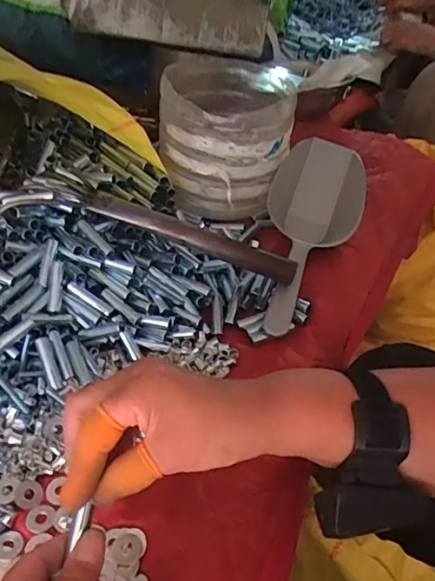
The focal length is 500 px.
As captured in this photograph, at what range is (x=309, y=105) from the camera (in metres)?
0.77

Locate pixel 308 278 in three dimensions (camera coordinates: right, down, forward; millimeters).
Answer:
(97, -12, 533)

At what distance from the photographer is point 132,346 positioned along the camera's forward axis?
0.48 metres

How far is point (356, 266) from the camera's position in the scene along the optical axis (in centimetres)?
58.7

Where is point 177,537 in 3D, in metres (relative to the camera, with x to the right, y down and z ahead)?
(-0.029, 0.178, 0.361)

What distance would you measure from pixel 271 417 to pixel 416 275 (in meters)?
0.61

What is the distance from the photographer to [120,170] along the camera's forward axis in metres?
0.56

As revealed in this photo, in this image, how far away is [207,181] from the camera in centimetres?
57.1

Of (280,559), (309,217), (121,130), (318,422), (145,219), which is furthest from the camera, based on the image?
(309,217)

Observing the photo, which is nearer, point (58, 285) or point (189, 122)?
point (58, 285)

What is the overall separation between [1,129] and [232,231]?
0.34 m

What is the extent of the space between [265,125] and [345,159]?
0.15m

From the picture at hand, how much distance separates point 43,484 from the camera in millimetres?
398

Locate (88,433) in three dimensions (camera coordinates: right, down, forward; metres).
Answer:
(-0.073, 0.081, 0.286)

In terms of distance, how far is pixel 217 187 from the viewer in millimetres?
574

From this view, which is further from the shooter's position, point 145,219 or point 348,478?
point 145,219

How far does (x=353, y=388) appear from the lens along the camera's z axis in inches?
12.73

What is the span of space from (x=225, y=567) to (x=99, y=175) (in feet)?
1.27

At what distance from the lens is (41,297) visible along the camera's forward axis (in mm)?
473

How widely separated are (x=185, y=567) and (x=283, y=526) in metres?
0.08

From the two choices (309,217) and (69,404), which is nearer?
(69,404)

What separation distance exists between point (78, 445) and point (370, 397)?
181 millimetres

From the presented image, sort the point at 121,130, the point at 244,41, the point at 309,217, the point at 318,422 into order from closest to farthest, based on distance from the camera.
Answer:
the point at 318,422 → the point at 121,130 → the point at 309,217 → the point at 244,41
